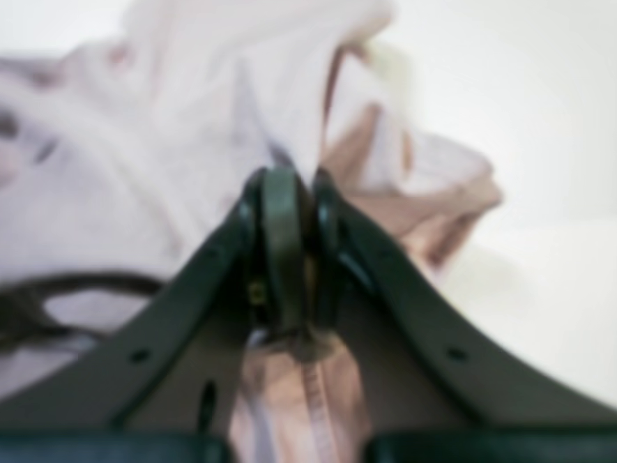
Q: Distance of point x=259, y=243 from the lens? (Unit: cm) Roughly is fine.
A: It's roughly 10 cm from the lens.
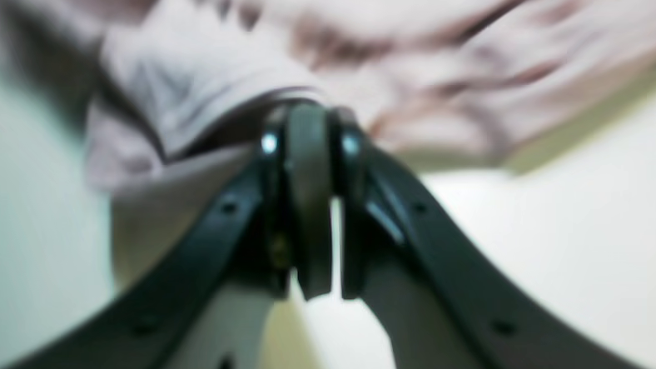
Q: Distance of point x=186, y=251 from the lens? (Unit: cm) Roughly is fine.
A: It's roughly 7 cm from the lens.
